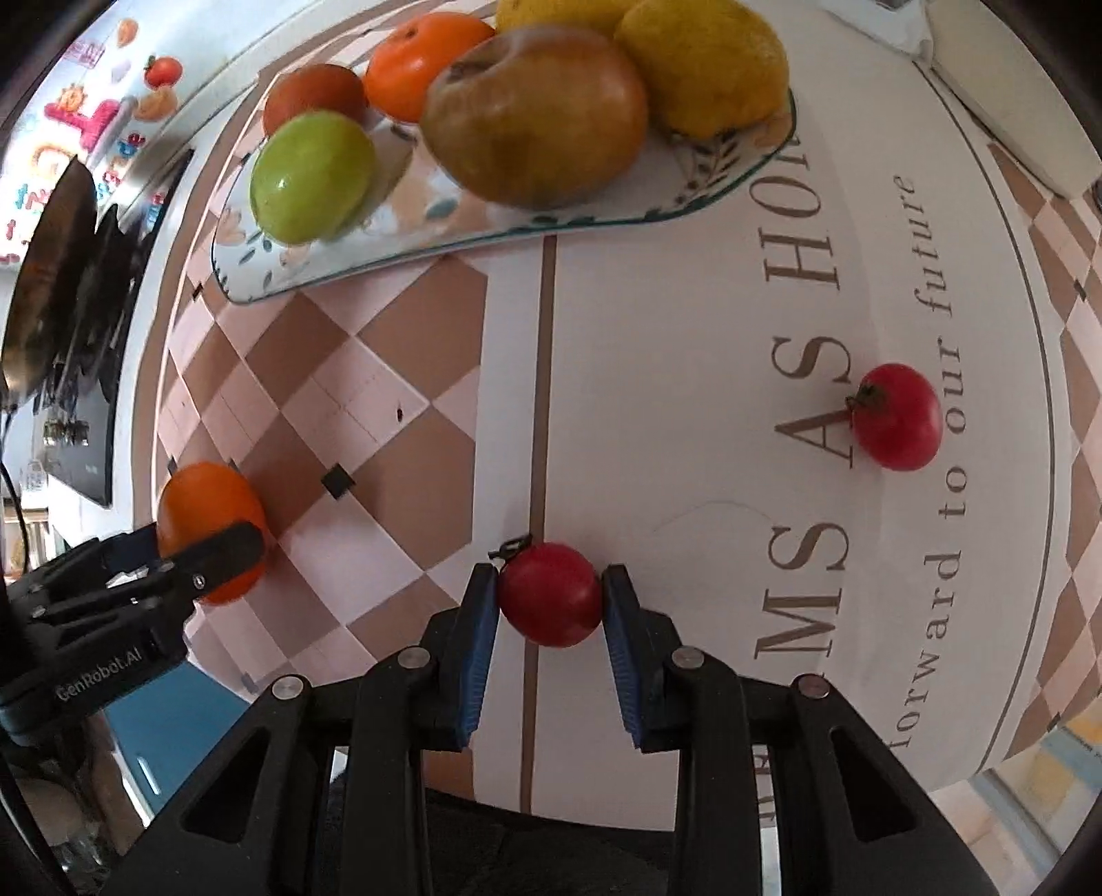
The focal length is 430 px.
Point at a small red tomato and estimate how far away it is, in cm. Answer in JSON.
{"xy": [549, 592], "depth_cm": 10.4}
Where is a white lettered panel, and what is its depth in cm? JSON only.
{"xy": [689, 359], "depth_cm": 12.3}
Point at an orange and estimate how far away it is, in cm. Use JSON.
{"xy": [206, 514], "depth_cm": 12.0}
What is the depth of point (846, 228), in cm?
10.7
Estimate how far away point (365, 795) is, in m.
0.040
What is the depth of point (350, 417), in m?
0.153
